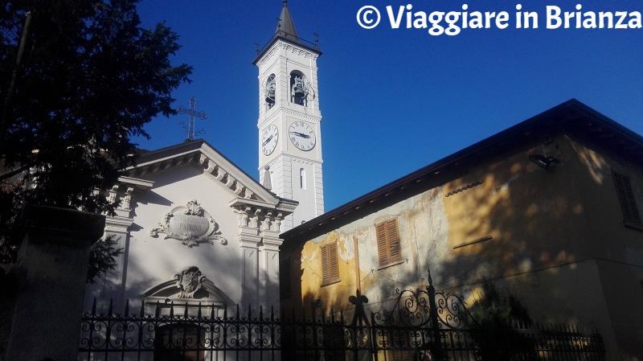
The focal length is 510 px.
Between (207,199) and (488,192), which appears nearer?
(488,192)

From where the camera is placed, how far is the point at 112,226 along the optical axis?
51.4ft

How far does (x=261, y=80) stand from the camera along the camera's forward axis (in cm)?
4766

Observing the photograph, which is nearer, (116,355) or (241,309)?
(116,355)

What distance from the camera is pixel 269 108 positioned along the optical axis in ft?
152

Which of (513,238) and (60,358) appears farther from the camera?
(513,238)

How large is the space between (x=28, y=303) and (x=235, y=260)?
44.7ft

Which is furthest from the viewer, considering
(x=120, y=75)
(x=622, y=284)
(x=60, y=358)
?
(x=622, y=284)

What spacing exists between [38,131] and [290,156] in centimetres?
3382

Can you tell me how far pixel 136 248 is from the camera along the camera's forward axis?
634 inches

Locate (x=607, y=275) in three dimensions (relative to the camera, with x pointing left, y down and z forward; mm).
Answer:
(-6588, 2187, 11844)

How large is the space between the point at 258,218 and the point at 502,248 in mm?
8808

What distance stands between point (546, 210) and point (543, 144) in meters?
1.78

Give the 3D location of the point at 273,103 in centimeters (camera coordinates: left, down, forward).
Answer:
(429, -692, 4609)

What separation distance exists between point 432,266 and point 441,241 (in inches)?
32.6

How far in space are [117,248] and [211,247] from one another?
3245 millimetres

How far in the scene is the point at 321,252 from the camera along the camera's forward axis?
67.7 ft

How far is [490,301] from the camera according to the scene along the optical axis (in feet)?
34.7

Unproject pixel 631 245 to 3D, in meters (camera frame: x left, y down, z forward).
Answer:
(-8.03, 1.69, 13.30)

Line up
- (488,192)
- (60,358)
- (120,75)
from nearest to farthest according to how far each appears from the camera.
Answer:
(60,358) → (120,75) → (488,192)

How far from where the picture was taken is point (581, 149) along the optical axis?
526 inches

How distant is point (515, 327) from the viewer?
9.30 m

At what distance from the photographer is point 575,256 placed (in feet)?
39.7
